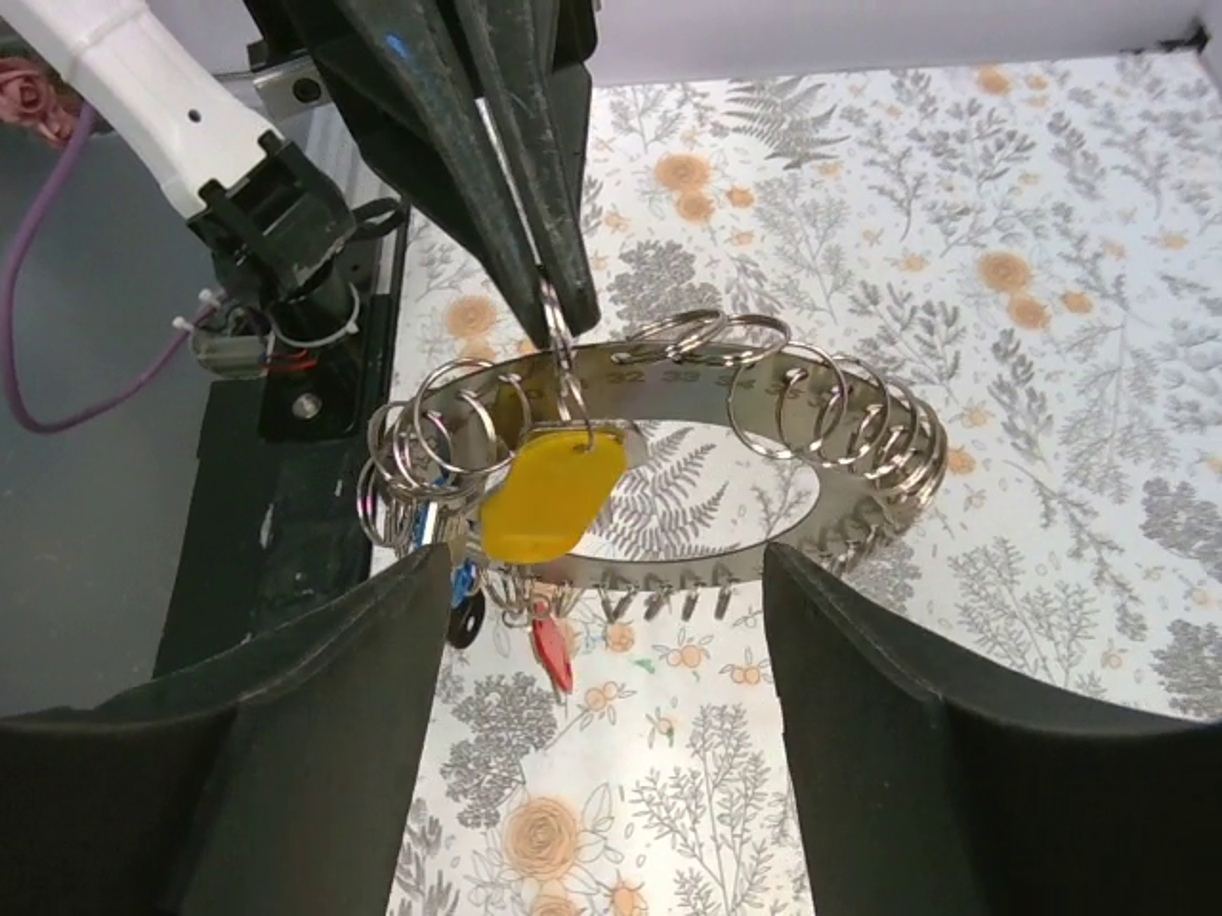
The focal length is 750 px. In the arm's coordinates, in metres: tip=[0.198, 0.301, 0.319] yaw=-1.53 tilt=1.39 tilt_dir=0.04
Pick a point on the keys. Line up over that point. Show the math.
Keys: at (550, 493)
Going straight down, the gripper lands at: (627, 773)
Error right in the image ≈ -0.011 m
Error up in the image ≈ 0.011 m
Image right, in the arm's axes = (cos(yaw), sin(yaw)) = (cos(-1.53), sin(-1.53)) = (0.041, -0.999)
Image up, in the arm's axes = (-sin(yaw), cos(yaw)) = (0.999, 0.041)
Move = error right × image right + error up × image up = -0.011 × (0.041, -0.999) + 0.011 × (0.999, 0.041) = (0.011, 0.011) m
Goal = tip + move = (0.198, 0.301) + (0.011, 0.011) = (0.209, 0.312) m
Length of the move = √(0.011² + 0.011²) = 0.016 m
Lined up to begin with (within 0.02 m)? 0.016 < 0.02, so yes
